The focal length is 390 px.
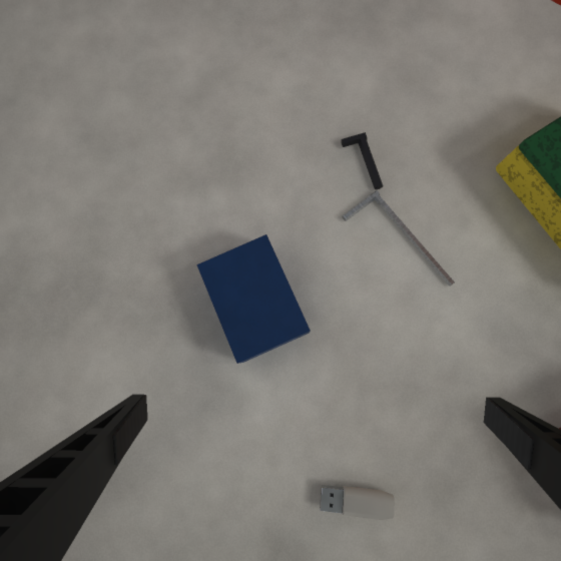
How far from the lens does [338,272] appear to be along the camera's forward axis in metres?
0.240

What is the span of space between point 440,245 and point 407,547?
17.2 centimetres

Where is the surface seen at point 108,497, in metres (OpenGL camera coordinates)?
(-0.099, -0.125, -0.223)

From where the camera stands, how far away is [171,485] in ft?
0.729

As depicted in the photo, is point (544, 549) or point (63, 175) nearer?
point (544, 549)

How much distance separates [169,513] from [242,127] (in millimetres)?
242

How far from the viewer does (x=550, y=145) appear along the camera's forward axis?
0.214 meters

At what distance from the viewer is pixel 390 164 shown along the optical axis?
0.252 metres

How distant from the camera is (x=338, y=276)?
24.0 cm

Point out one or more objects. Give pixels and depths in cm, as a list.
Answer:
- block [252,299]: 21.3 cm
- hex key [403,228]: 24.0 cm

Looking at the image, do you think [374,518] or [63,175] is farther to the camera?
[63,175]

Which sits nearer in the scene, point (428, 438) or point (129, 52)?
point (428, 438)

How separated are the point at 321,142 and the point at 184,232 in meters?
0.108

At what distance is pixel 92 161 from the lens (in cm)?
26.2

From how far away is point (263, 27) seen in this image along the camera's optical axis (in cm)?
27.5

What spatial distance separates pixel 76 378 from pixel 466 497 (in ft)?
0.774

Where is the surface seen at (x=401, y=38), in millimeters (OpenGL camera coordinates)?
(84, 168, -268)

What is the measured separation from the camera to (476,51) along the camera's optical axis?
0.865 feet
